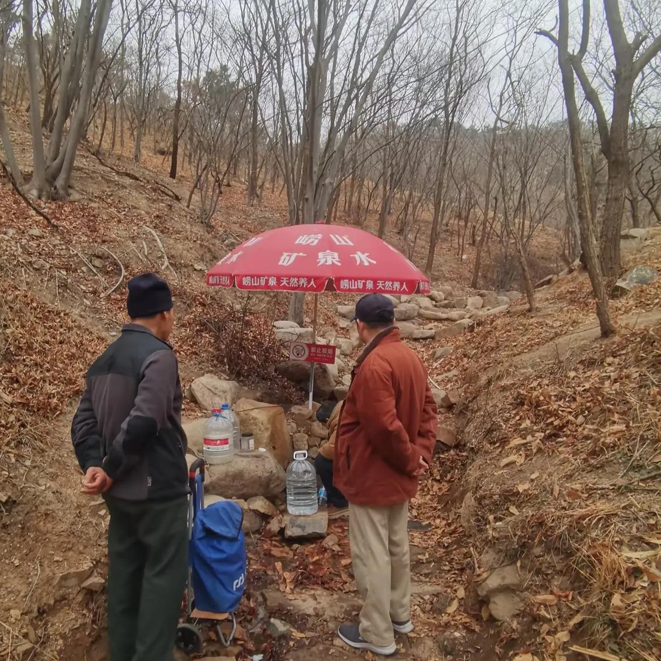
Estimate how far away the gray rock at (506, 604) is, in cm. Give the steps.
Edges: (488, 605), (524, 605)
True size: about 20.3 cm
Apparent size = 524 - 488 = 36 px
Focal length: about 540 px
Distance = focal length * true size / apparent size = 540 * 20.3 / 36 = 304.5 cm
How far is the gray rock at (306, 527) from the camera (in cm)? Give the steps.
Edges: (284, 529), (328, 523)
True size: about 35.4 cm
Apparent size = sqrt((328 - 284)^2 + (529 - 523)^2) = 44 px
Distance = focal length * true size / apparent size = 540 * 35.4 / 44 = 434.5 cm
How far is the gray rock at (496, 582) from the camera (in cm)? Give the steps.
Edges: (477, 589), (519, 575)
True size: about 26.2 cm
Apparent size = sqrt((519 - 477)^2 + (589 - 575)^2) = 44 px
Distance = focal length * true size / apparent size = 540 * 26.2 / 44 = 321.5 cm
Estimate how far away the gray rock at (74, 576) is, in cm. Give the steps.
Edges: (56, 583), (91, 573)
True size: about 21.3 cm
Apparent size = sqrt((91 - 56)^2 + (583 - 573)^2) = 36 px
Distance = focal length * true size / apparent size = 540 * 21.3 / 36 = 319.5 cm
